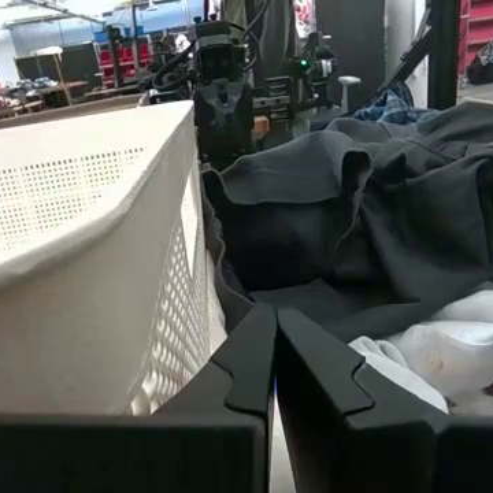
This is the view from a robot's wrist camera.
* **sideways move to the dark grey garment near [369, 218]:** Right: 9.0 cm
* **the basket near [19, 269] sideways correction:** Left: 4.5 cm
* **fingertips to the dark grey garment near [369, 218] along approach axis:** 23.0 cm
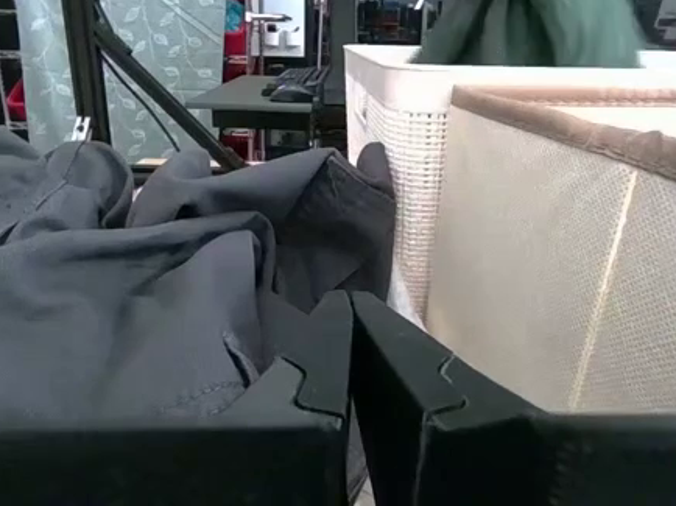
* **sideways move to the basket near [396, 91]:** Right: 4.2 cm
* **fingertips to the basket near [396, 91] along approach axis:** 18.6 cm
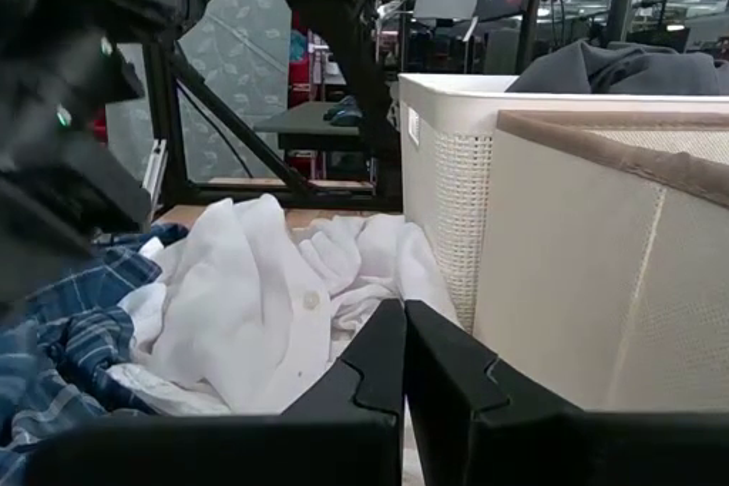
* **sideways move to the dark grey garment near [585, 69]:** Right: 17.0 cm
* **fingertips to the dark grey garment near [585, 69] along approach axis:** 29.3 cm
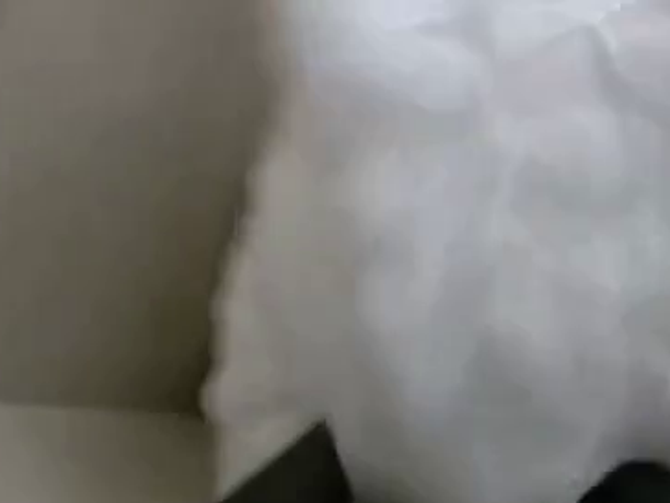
* **sideways move to the white garment near [599, 258]:** Right: 1.7 cm
